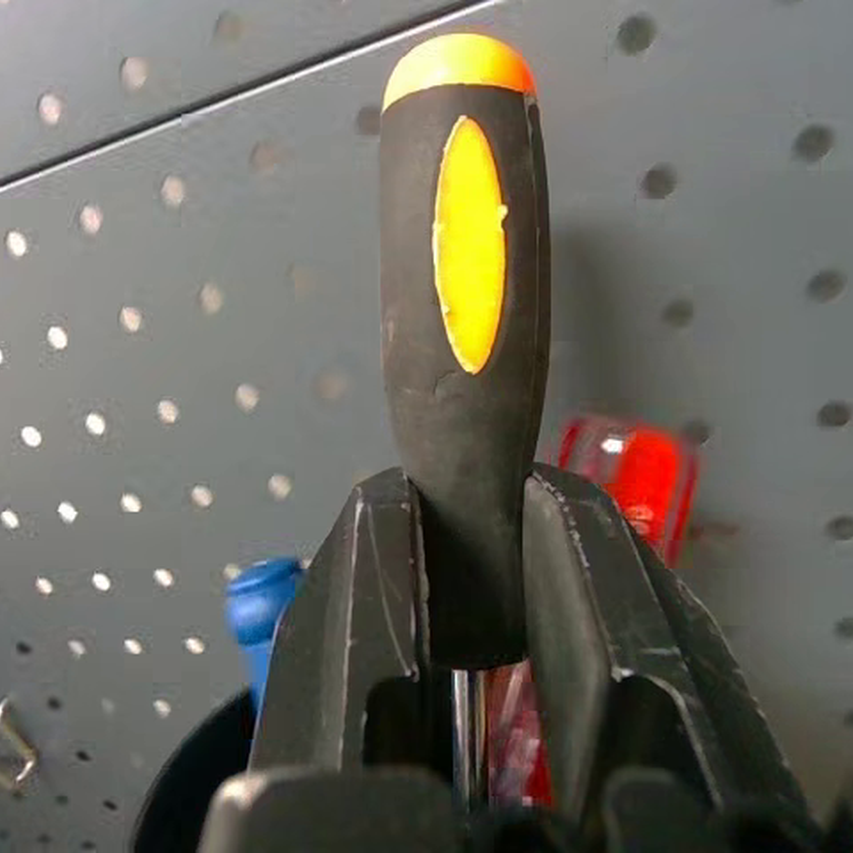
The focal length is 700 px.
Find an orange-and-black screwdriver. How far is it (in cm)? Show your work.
Pixel: (466, 258)
Endpoints: (464, 34), (464, 667)
Span in the image = 667 − 34 = 633 px
Actual span ≈ 8.0 cm
Distance = focal length × actual span / span in the image = 700 × 8.0 / 633 = 8.8 cm
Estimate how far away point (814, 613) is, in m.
0.14
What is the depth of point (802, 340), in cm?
12.6
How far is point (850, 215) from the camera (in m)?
0.12
